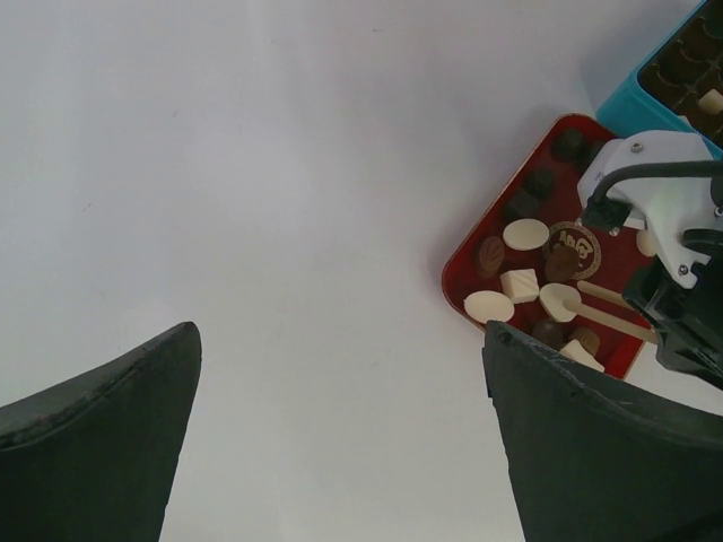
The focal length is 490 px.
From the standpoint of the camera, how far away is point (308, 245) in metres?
0.41

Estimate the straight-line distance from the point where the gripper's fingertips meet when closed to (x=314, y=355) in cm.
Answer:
24.3

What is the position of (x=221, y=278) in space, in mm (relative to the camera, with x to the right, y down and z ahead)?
(-115, 6, 396)

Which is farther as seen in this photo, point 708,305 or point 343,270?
point 343,270

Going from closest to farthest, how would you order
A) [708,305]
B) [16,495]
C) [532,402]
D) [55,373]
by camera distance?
1. [16,495]
2. [532,402]
3. [708,305]
4. [55,373]

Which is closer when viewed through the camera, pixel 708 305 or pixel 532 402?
pixel 532 402

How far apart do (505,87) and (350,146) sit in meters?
0.17

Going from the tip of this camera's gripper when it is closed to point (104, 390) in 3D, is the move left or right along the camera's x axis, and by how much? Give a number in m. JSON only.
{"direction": "left", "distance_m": 0.042}

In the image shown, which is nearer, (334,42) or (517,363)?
(517,363)

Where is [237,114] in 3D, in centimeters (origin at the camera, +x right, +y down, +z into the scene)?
(-11.5, -14.4, 44.4)

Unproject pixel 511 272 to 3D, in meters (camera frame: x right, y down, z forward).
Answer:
(0.124, 0.001, 0.409)

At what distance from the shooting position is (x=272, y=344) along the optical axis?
15.12 inches

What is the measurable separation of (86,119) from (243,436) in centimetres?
31.2

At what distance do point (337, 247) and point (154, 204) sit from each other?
0.527 feet

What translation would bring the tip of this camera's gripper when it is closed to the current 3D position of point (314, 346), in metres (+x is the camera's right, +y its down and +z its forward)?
(-0.032, 0.042, 0.239)

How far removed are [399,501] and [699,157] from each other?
291mm

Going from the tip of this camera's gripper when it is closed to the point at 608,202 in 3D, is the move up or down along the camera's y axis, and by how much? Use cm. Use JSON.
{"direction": "up", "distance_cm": 5.3}

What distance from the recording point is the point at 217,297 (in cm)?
39.0

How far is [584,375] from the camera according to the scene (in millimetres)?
98

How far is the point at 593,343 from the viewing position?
0.40 meters

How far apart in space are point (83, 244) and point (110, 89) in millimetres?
152

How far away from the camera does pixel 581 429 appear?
0.09 metres

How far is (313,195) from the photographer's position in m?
0.43

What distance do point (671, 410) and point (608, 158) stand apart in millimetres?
215

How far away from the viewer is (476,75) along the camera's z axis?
1.603 ft

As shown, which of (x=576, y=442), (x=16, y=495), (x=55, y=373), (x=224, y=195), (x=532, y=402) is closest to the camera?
(x=16, y=495)

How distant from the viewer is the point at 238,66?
1.508ft
